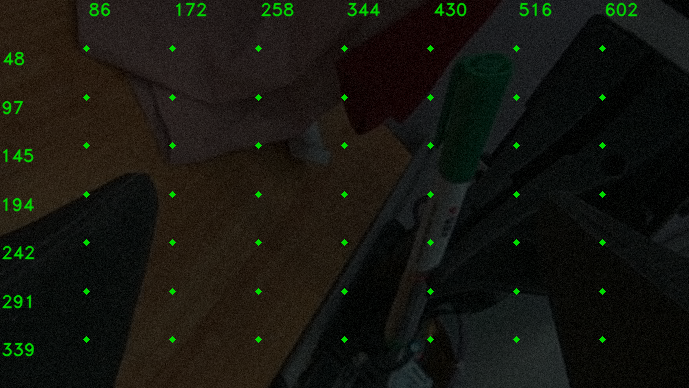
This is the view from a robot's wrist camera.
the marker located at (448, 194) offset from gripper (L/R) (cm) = right: 3.0
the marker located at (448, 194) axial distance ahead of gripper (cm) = 2.7
